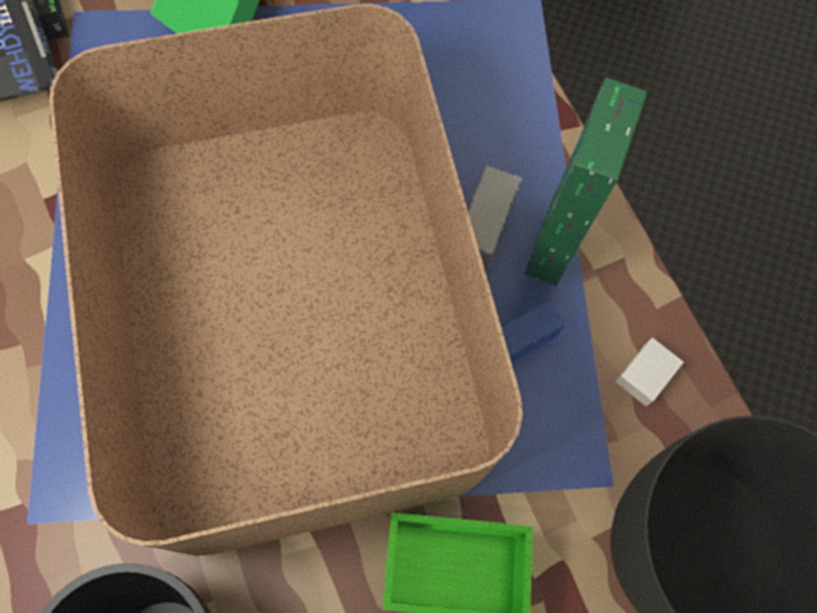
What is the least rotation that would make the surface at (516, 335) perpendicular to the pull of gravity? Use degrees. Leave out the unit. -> 0
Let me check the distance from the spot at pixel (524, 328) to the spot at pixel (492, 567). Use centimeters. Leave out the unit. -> 16.2
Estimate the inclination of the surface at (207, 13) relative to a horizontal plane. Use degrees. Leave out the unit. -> 48
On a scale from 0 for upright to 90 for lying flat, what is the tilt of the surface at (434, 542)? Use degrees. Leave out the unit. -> 90
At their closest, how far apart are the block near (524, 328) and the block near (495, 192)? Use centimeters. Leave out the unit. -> 4.9
